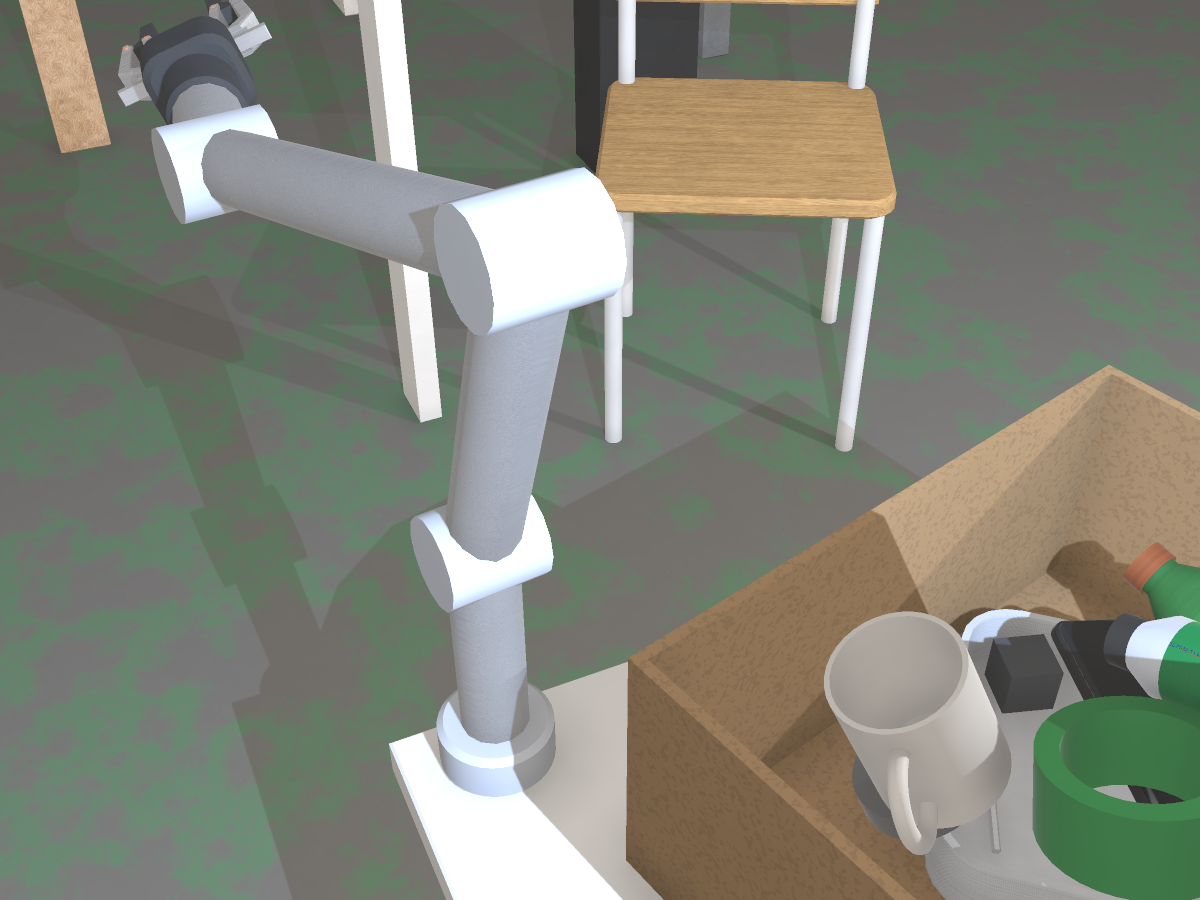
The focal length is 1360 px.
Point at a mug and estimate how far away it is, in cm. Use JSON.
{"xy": [928, 753], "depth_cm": 67.6}
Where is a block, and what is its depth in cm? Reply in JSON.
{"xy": [1023, 673], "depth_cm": 84.1}
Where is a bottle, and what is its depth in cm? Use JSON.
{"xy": [1158, 655], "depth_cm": 70.8}
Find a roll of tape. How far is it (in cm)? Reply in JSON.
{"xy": [1113, 827], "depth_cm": 63.6}
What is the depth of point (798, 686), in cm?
79.9
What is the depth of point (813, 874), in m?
0.617
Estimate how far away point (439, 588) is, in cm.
72.5
